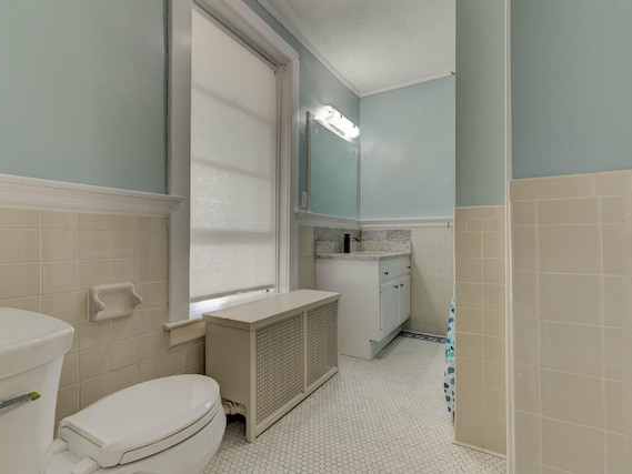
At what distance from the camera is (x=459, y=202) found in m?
1.43

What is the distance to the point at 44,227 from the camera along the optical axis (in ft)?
3.47

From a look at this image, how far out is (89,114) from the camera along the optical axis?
1178 mm

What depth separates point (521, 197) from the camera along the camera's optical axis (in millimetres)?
681

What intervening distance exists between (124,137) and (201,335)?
3.32 feet

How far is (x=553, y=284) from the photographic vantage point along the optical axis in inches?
25.4

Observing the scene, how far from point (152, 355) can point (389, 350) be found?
6.18ft

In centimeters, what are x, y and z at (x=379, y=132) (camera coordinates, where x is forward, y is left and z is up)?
(339, -69, 114)

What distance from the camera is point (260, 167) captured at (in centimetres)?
220

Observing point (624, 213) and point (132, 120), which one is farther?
point (132, 120)

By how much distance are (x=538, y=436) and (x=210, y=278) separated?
1.59 metres

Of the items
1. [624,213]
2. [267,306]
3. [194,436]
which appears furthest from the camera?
[267,306]

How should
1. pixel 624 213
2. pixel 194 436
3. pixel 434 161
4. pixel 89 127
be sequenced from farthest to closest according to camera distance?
pixel 434 161
pixel 89 127
pixel 194 436
pixel 624 213

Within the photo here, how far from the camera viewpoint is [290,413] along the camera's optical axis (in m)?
1.64

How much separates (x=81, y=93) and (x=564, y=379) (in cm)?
170

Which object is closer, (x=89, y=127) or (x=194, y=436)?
(x=194, y=436)

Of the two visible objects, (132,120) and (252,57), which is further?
(252,57)

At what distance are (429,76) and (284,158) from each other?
1882 mm

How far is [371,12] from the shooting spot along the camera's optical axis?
2.23 m

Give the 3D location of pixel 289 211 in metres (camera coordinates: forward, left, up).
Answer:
(2.28, 0.20, 0.19)

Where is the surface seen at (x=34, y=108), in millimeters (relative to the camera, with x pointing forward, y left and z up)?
(1040, 961, 441)

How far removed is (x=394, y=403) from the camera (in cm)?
176

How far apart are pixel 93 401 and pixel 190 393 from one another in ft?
1.38
